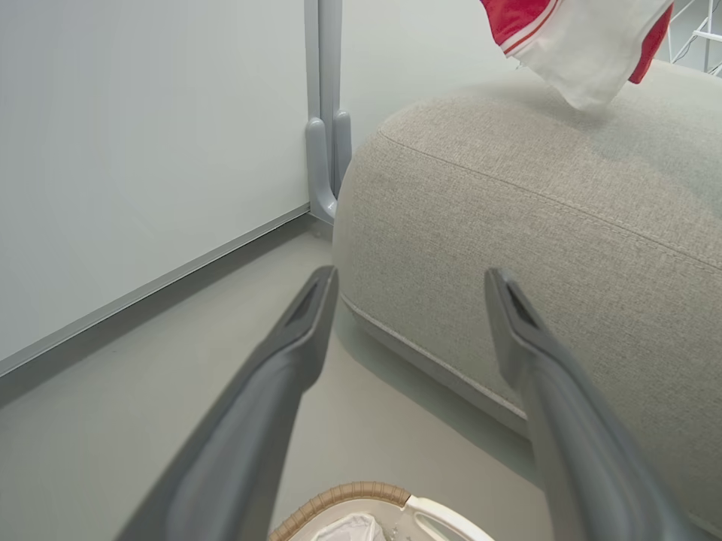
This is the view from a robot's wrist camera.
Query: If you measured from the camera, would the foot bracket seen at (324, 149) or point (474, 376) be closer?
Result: point (474, 376)
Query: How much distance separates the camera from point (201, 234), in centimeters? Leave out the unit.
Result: 57.6
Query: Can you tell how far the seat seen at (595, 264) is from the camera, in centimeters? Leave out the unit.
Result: 26.3
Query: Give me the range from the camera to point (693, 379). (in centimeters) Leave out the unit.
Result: 24.2
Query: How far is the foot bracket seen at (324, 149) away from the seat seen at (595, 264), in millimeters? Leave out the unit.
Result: 526
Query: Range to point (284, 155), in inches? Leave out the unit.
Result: 24.9
